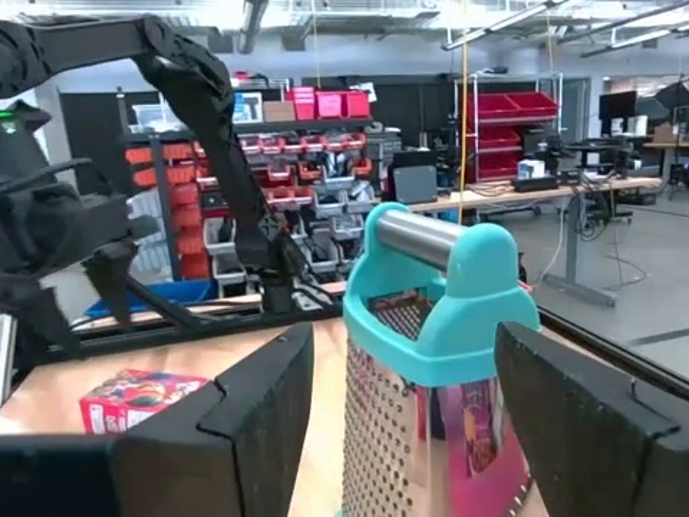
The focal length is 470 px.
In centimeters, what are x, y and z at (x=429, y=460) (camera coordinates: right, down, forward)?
(4.1, 9.6, 21.8)

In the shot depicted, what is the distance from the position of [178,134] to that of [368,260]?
2.486 meters

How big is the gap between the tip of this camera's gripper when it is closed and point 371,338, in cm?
13.5

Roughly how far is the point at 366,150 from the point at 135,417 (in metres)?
2.069

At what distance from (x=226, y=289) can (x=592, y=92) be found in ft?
15.141

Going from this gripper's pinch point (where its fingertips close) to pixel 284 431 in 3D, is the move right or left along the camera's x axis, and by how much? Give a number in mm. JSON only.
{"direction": "left", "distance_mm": 24}

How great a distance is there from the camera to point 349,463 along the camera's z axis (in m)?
0.306

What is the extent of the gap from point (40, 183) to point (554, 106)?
526.6cm

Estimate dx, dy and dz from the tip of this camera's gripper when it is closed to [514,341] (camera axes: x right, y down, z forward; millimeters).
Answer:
(21, -2, -15)

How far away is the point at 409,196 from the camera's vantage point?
7.721ft

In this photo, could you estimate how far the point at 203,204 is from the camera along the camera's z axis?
2.506 metres

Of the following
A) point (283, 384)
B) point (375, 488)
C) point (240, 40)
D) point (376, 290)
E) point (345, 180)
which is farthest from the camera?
point (240, 40)

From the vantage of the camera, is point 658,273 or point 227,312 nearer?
point 227,312

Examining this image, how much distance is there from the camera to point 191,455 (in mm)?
48

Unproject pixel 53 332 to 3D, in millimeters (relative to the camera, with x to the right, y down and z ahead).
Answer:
(-251, 64, 405)

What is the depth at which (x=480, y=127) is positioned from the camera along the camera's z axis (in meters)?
4.762

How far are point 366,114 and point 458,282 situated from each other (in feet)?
7.368

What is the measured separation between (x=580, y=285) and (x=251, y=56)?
12.408 ft

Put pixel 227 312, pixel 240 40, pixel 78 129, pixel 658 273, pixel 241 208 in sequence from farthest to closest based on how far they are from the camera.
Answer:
1. pixel 240 40
2. pixel 78 129
3. pixel 658 273
4. pixel 227 312
5. pixel 241 208

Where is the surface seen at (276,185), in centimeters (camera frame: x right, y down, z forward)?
(-33.4, -35.7, 230.6)

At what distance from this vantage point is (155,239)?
268.8cm

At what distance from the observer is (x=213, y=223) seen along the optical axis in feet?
8.232

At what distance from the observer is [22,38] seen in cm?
38.2

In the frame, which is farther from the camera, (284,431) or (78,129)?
(78,129)

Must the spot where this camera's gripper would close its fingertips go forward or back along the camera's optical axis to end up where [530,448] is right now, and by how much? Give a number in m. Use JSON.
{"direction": "back", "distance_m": 0.021}

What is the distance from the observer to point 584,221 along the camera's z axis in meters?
3.027

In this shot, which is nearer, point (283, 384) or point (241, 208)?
point (283, 384)
